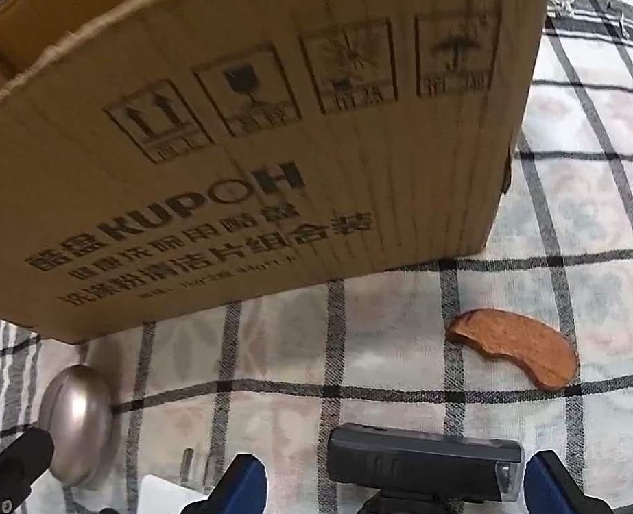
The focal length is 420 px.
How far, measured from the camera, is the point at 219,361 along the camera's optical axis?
19.1cm

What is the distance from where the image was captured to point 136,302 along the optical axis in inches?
7.04

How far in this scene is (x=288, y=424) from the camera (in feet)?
0.558

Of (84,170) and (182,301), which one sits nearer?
(84,170)

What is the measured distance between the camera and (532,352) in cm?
14.6

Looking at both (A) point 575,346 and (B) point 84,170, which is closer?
(B) point 84,170

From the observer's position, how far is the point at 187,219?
0.125m

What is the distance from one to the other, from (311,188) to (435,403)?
100 mm

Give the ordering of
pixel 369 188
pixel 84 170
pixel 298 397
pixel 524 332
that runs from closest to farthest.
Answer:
pixel 84 170 < pixel 369 188 < pixel 524 332 < pixel 298 397

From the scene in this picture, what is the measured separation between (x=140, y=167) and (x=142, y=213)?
22 mm

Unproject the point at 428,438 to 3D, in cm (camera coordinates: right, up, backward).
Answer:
(3.8, -6.3, -13.4)

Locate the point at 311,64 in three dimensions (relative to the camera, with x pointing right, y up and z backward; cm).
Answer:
(-0.3, 3.9, -7.9)

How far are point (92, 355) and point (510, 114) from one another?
22.9cm

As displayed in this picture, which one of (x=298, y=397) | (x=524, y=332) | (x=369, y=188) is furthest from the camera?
(x=298, y=397)

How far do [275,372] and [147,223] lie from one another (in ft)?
0.301

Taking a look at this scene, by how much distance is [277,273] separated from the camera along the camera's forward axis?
17.3 cm

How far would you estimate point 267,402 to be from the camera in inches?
6.95

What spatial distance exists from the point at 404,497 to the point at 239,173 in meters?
0.120

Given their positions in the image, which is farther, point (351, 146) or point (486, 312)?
point (486, 312)

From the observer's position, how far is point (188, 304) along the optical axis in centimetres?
19.0

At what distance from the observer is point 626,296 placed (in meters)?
0.155

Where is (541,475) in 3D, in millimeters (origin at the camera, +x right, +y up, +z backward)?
(52, -50, -79)

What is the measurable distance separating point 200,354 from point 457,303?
12.1cm
